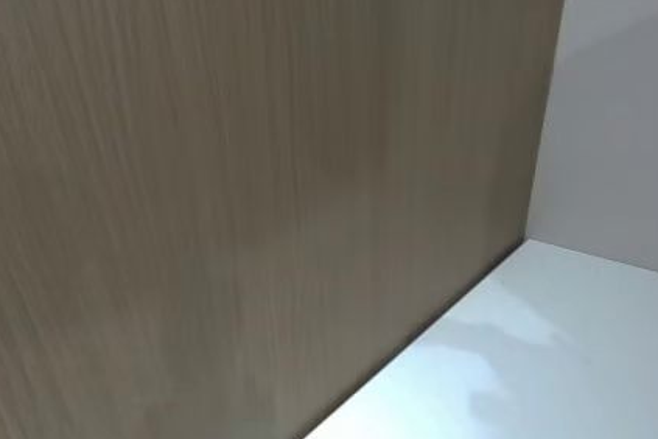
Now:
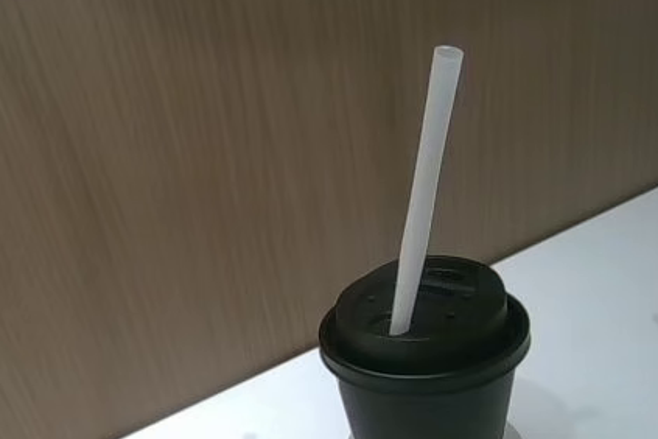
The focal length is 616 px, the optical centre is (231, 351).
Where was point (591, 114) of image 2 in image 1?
[390, 272]
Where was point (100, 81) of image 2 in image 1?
out of view
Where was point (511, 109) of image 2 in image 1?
[318, 295]
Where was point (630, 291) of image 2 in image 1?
out of view
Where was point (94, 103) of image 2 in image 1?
out of view
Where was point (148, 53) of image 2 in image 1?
out of view
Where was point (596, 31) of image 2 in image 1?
[390, 203]
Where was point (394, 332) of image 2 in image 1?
out of view
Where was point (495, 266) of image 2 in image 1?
[312, 434]
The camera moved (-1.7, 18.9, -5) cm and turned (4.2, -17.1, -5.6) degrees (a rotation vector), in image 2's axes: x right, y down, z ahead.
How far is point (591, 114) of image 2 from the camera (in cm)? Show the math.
Same point in image 1: (390, 272)
Lens distortion: small
Corrected for the turn = (390, 272) rotated by (-4.2, 17.1, 5.6) degrees = (614, 338)
Disparity in y = 338 - 114 = 224 px
Pixels from centre = 338 - 351 = -13 px
Depth = (focal length · move down - pixels from centre · move ahead) / disparity = (616 · 18.9 - (-13) · (-5)) / 224 = (11642.4 - 65) / 224 = 11577.4 / 224 = 51.7 cm
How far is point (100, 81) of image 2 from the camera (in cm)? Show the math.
Same point in image 1: out of view, so can't triangulate
Estimated depth ≈ 32.7 cm
